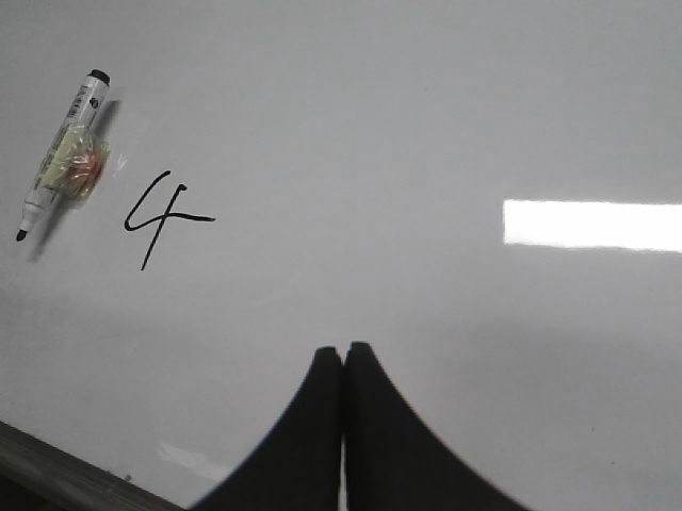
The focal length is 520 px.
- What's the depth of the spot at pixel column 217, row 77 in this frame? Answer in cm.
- 36.2cm or so.
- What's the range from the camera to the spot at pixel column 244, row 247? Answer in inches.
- 11.6in from the camera.
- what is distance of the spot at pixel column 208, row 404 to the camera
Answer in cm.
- Roughly 26.5cm.
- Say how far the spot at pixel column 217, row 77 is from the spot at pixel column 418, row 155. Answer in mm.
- I get 170mm.
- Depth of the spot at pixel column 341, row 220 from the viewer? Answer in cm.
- I'd estimate 27.4cm.
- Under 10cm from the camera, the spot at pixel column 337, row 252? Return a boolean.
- false
